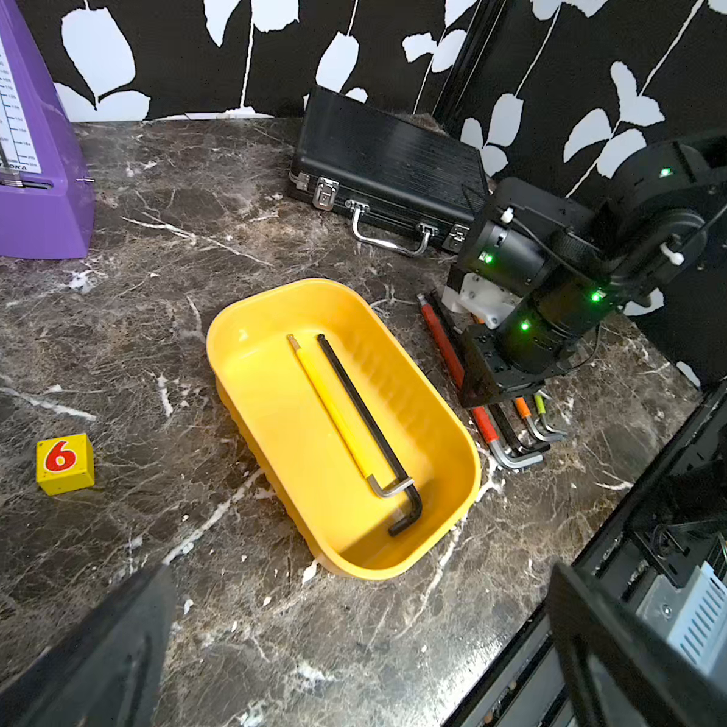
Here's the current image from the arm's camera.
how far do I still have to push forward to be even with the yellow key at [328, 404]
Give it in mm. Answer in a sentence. Along the tool axis, the yellow key at [328, 404] sits beyond the tool tip by 271 millimeters.
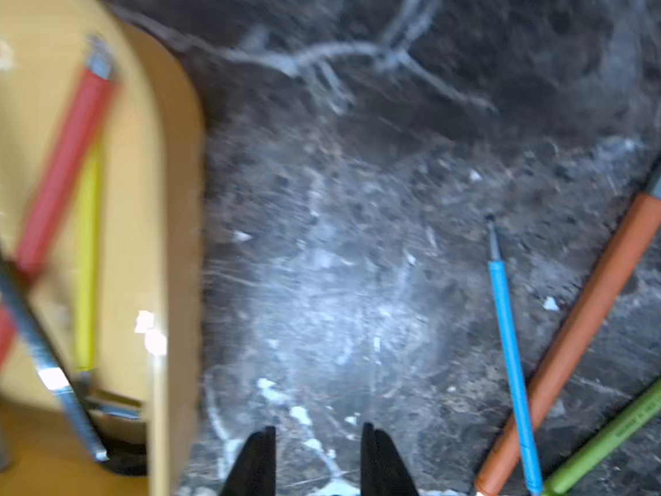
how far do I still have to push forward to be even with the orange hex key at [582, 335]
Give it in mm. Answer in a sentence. Along the tool axis, the orange hex key at [582, 335] sits beyond the tool tip by 77 millimeters.
